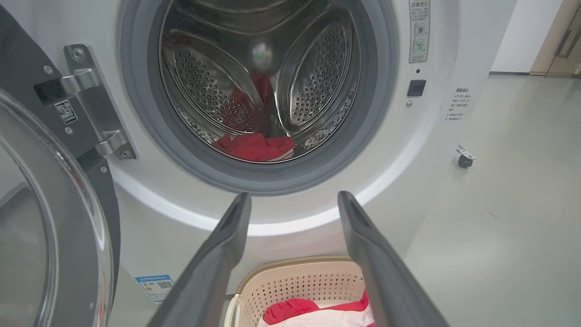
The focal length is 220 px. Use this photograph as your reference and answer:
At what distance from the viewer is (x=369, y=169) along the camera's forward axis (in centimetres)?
37.3

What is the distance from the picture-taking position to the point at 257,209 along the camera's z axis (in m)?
0.397

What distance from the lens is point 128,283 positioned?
471 millimetres

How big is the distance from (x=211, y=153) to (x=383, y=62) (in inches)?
10.80

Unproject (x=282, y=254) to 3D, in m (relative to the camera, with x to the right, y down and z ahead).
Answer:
(-0.020, 0.165, 0.455)

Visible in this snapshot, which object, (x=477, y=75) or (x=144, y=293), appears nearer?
(x=477, y=75)

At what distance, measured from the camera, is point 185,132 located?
0.318 meters

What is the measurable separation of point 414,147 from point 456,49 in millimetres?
139

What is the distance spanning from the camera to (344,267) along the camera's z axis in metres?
0.431

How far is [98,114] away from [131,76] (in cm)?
6.0

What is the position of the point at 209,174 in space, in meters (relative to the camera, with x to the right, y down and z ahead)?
(-0.132, 0.000, 0.356)

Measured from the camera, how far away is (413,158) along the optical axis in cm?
35.8

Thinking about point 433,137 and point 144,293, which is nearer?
point 433,137

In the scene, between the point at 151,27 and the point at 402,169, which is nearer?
the point at 151,27

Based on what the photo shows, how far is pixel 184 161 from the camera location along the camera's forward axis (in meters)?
0.337

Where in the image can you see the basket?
[295, 282]

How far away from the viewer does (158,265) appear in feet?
1.332

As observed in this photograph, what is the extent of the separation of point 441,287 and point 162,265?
0.715m

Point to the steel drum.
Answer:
[258, 77]
